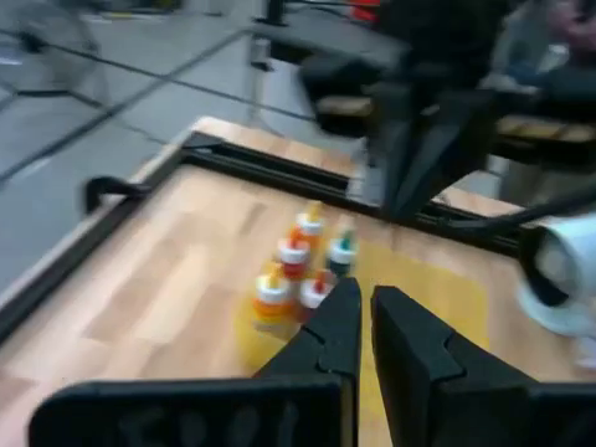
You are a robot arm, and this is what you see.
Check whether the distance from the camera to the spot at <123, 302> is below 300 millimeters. No
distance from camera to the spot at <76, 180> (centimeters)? 196.3 centimeters
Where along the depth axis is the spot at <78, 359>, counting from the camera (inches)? 15.6 inches
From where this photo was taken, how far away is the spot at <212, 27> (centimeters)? 407.8 centimeters
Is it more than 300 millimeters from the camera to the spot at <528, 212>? Yes
